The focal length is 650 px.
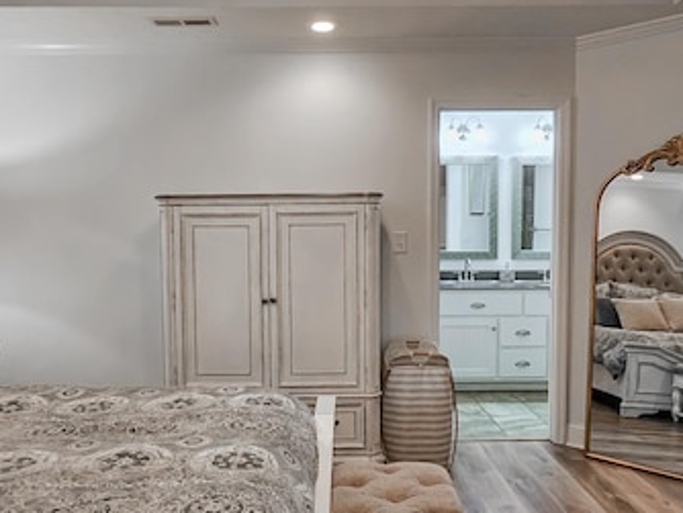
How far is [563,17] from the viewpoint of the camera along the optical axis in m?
3.38

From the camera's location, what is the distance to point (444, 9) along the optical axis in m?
3.22

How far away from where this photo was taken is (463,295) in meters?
5.45

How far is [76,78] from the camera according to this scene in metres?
3.87

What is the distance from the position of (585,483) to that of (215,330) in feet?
6.86

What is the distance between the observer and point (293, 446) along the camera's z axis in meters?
1.85

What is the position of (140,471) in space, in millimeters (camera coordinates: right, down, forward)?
(-490, 522, 1567)

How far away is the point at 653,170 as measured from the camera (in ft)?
11.7

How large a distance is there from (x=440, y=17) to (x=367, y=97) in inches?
28.3

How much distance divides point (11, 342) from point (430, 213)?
8.75ft

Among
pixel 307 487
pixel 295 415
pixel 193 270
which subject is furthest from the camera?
pixel 193 270

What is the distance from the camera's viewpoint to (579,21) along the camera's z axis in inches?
136

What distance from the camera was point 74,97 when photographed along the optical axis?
12.7ft

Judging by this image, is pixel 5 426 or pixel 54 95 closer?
pixel 5 426

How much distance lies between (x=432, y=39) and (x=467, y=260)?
247cm

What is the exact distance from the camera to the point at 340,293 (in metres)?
3.46

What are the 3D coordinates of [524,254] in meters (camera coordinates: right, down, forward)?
(1.64, -0.02, 5.85)

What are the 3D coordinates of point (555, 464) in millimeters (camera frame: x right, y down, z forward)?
(1193, 1166, 3619)

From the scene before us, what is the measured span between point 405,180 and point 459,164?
6.67ft

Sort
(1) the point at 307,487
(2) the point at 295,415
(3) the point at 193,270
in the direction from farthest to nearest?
(3) the point at 193,270 > (2) the point at 295,415 > (1) the point at 307,487

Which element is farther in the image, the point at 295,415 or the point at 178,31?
the point at 178,31

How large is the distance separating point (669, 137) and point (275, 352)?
2439mm

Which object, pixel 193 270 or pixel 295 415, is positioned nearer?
pixel 295 415
